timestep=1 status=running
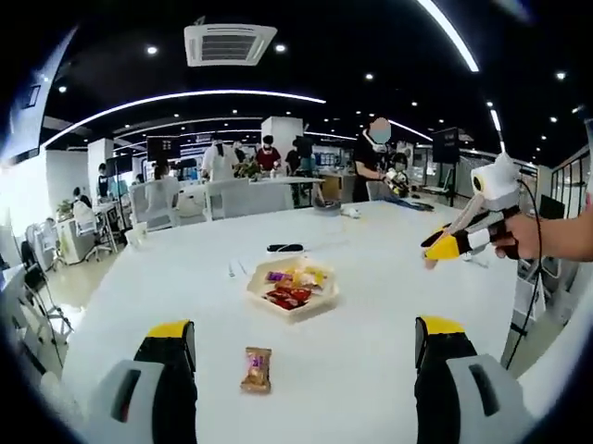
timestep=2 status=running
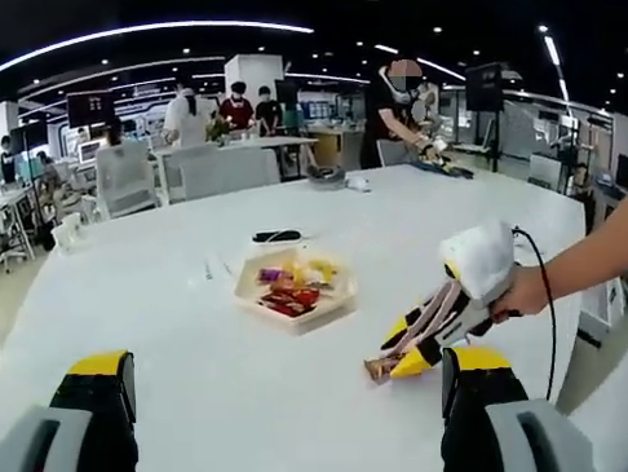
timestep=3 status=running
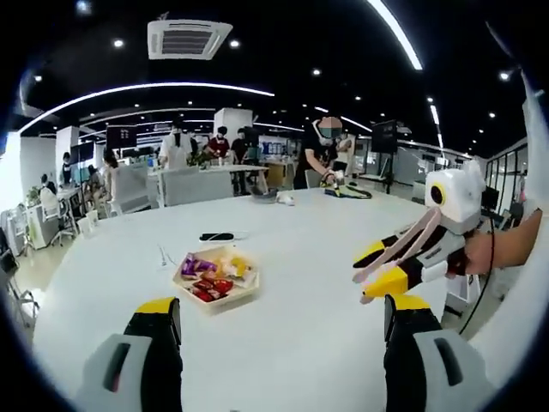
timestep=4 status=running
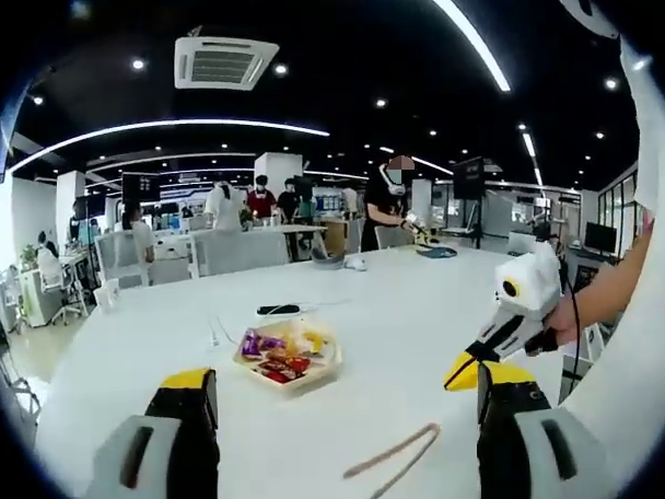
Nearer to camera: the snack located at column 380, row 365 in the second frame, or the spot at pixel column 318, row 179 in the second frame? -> The snack located at column 380, row 365 in the second frame sits closer.
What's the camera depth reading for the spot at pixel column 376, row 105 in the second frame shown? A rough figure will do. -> Close to 158 cm.
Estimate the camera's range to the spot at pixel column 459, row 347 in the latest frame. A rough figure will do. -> That's 42 cm.
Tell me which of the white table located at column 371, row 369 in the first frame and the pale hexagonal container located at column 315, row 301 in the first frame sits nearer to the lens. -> The nearer one is the white table.
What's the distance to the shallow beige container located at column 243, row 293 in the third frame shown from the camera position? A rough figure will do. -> Approximately 34 cm.
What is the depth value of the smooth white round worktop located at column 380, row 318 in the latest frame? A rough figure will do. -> The smooth white round worktop located at column 380, row 318 in the latest frame sits about 59 cm away.
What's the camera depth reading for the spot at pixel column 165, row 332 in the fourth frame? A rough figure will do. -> Approximately 46 cm.
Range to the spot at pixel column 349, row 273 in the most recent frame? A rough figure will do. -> 102 cm or so.
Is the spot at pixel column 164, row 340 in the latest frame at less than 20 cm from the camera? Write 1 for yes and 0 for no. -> 0
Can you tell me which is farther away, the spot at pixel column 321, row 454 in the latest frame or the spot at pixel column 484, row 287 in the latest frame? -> The farther one is the spot at pixel column 484, row 287 in the latest frame.
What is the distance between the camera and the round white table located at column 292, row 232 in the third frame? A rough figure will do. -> Roughly 70 cm from the viewpoint.
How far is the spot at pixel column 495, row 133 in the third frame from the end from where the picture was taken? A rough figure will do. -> It's roughly 166 cm from the lens.
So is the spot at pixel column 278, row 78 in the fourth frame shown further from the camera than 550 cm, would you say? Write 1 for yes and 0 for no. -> 0
